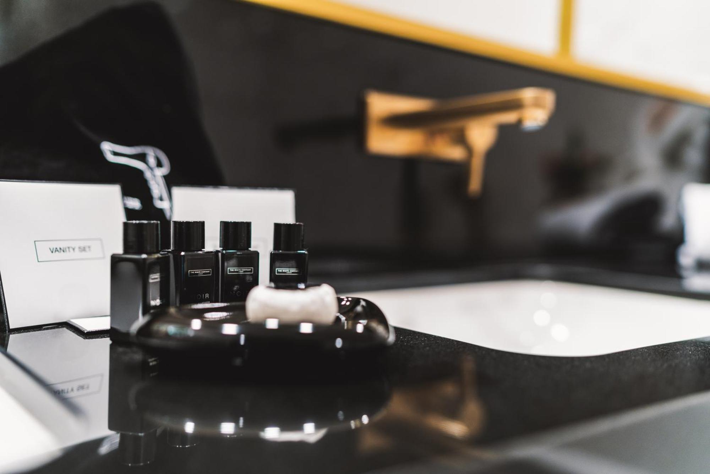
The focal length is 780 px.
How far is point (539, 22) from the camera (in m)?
1.003
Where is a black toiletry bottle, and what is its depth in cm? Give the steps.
Location: (138, 276)
Edge pixels: (125, 338), (149, 221)
Size in pixels = sqrt((149 - 125)**2 + (338 - 221)**2) = 119 px
Real size ~ 7.5 cm
Distance from the camera = focal length * real size / size in pixels = 780 * 7.5 / 119 = 49.2 cm
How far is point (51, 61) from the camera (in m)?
0.615
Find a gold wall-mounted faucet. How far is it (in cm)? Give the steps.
Location: (450, 125)
Edge pixels: (365, 132), (551, 114)
Size in pixels = sqrt((551 - 365)**2 + (132 - 114)**2) = 187 px
Real size ~ 19.5 cm
Distance from the camera = focal length * real size / size in pixels = 780 * 19.5 / 187 = 81.3 cm
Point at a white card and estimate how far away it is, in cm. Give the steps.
Location: (236, 210)
Edge pixels: (172, 200), (293, 221)
Size in pixels = sqrt((293 - 172)**2 + (221 - 200)**2) = 123 px
Real size ~ 9.8 cm
Distance from the camera = focal length * real size / size in pixels = 780 * 9.8 / 123 = 62.1 cm
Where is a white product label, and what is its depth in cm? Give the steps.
Location: (69, 250)
Edge pixels: (34, 250), (103, 248)
Size in pixels = sqrt((103 - 34)**2 + (250 - 248)**2) = 69 px
Real size ~ 4.9 cm
Distance from the camera = focal length * real size / size in pixels = 780 * 4.9 / 69 = 55.4 cm
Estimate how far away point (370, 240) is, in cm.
82.5
